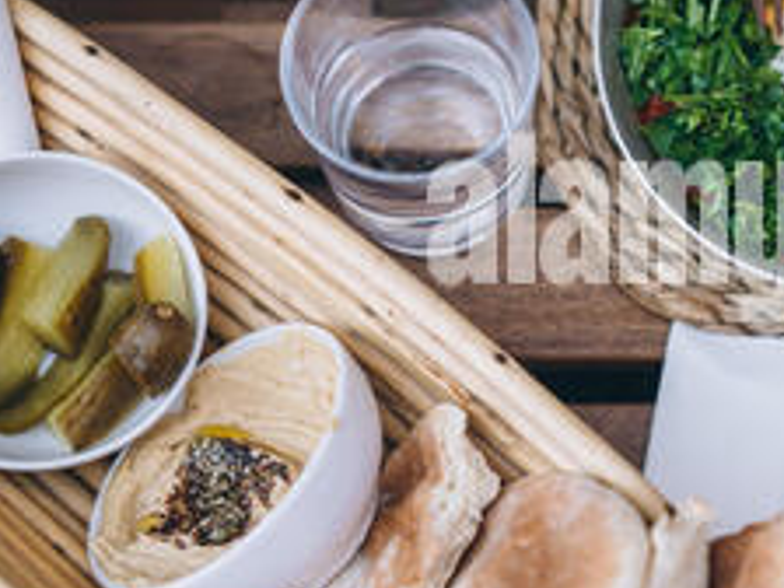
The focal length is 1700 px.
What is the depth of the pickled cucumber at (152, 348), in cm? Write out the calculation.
Opposite edges: (182, 312), (137, 388)
Physical span ≈ 2.8 cm
Apparent span = √((182 − 137)² + (388 − 312)²) = 88 px
Distance from the camera = focal length × physical span / apparent span = 1700 × 2.8 / 88 = 54.1 cm
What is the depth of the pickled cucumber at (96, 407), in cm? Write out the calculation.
Opposite edges: (128, 372), (61, 439)
Physical span ≈ 3.0 cm
Apparent span = √((128 − 61)² + (439 − 372)²) = 95 px
Distance from the camera = focal length × physical span / apparent span = 1700 × 3.0 / 95 = 53.7 cm
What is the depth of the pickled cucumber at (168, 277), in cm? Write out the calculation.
Opposite edges: (168, 235), (188, 320)
Physical span ≈ 2.8 cm
Apparent span = √((188 − 168)² + (320 − 235)²) = 87 px
Distance from the camera = focal length × physical span / apparent span = 1700 × 2.8 / 87 = 54.7 cm
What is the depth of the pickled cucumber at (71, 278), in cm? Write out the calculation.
Opposite edges: (97, 215), (46, 349)
Physical span ≈ 4.6 cm
Apparent span = √((97 − 46)² + (349 − 215)²) = 143 px
Distance from the camera = focal length × physical span / apparent span = 1700 × 4.6 / 143 = 54.7 cm
